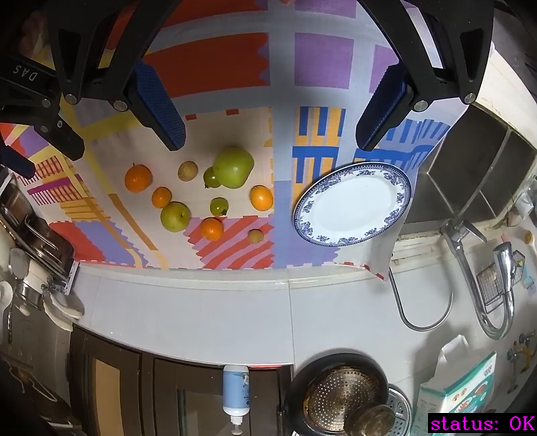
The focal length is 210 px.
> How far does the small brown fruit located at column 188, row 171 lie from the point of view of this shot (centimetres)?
Approx. 25.2cm
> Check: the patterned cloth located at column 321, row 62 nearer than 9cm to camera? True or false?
False
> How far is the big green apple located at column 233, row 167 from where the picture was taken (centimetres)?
Approx. 22.9cm
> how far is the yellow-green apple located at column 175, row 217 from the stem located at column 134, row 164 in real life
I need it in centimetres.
Approx. 10.7cm
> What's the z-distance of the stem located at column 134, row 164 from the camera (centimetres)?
Approx. 25.7cm
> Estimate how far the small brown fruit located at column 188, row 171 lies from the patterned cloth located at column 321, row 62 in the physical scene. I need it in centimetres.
Approx. 20.7cm
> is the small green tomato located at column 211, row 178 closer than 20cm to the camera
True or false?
False
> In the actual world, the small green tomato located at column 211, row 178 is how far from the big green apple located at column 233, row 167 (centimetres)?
Approx. 5.0cm
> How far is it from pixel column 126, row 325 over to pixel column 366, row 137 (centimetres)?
Approx. 63.2cm
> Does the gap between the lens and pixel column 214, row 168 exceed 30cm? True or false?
False
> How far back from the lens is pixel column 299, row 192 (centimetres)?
Approx. 31.9cm
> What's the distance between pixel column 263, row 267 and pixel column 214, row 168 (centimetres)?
Approx. 32.0cm
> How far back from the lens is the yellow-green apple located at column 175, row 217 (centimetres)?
Approx. 29.8cm
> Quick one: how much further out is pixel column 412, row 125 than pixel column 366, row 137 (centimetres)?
Approx. 13.0cm
